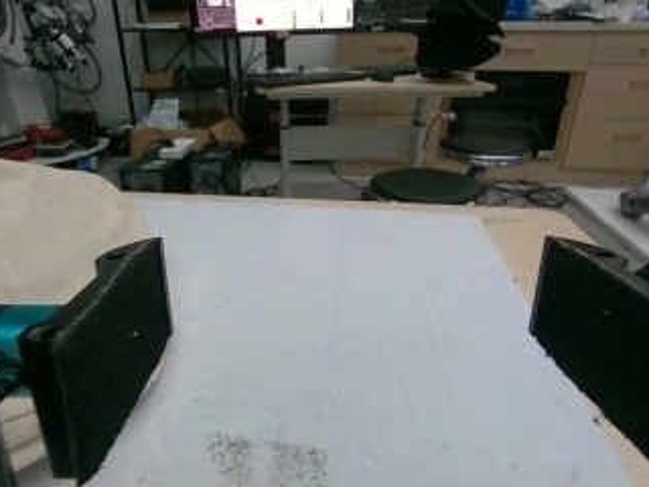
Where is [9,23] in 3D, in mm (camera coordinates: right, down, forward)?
(-1821, -1272, 2441)

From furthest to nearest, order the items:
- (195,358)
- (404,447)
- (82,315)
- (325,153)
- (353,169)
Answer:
(353,169) → (325,153) → (195,358) → (404,447) → (82,315)

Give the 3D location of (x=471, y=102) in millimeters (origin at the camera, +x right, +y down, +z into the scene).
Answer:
(860, -828, 2623)

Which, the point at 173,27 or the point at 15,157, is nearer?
the point at 15,157

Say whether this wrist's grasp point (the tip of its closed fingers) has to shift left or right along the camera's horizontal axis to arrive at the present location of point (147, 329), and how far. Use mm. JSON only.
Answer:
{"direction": "left", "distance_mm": 40}

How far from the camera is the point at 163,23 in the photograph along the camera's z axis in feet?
9.731

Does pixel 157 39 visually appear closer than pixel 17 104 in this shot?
No

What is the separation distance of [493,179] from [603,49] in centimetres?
85.8

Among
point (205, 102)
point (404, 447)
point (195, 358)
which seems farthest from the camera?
point (205, 102)

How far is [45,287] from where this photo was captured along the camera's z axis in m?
0.250

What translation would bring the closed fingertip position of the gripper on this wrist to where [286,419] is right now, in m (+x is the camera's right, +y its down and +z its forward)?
(-0.021, 0.073, 0.086)

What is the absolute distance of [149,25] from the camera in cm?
288.7

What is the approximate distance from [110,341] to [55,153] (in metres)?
3.100

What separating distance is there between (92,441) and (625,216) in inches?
102.87

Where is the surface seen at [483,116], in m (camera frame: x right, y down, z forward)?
(0.943, -0.754, 2.658)

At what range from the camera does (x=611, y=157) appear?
258.6 cm

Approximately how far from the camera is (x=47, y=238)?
0.272m

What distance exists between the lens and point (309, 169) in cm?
291.7

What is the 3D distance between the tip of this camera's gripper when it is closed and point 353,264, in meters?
0.221

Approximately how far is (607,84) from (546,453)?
9.305ft

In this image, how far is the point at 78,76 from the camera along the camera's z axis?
3.113 meters

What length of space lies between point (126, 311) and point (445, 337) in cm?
20.9

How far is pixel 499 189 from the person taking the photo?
2.699m

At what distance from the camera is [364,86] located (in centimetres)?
146.1

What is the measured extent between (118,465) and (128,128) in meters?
3.329

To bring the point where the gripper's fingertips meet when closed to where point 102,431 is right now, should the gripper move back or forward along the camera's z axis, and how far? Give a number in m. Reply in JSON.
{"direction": "back", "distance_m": 0.042}

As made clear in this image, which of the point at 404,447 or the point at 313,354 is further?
the point at 313,354
